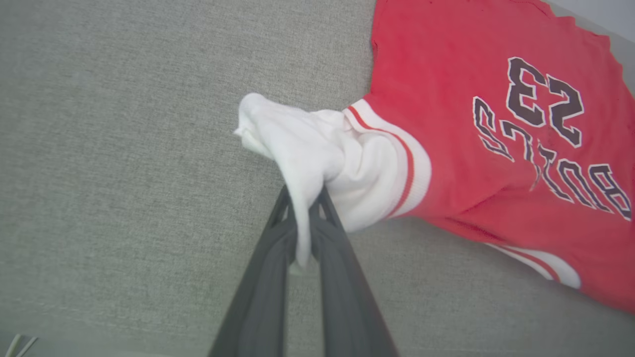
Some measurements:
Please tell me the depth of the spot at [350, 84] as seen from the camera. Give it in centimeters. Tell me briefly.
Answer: From where the picture was taken, the spot at [350, 84] is about 19 centimeters away.
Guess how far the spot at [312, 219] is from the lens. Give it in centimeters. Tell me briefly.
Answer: The z-distance from the camera to the spot at [312, 219] is 8 centimeters.
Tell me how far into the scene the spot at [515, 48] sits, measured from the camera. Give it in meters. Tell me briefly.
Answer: In this image, the depth of the spot at [515, 48] is roughly 0.25 meters.
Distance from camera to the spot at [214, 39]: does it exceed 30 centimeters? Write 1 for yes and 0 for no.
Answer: 0
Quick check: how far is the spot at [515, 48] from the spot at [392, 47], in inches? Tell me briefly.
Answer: The distance of the spot at [515, 48] from the spot at [392, 47] is about 6 inches.
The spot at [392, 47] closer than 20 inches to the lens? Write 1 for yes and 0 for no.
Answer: 1
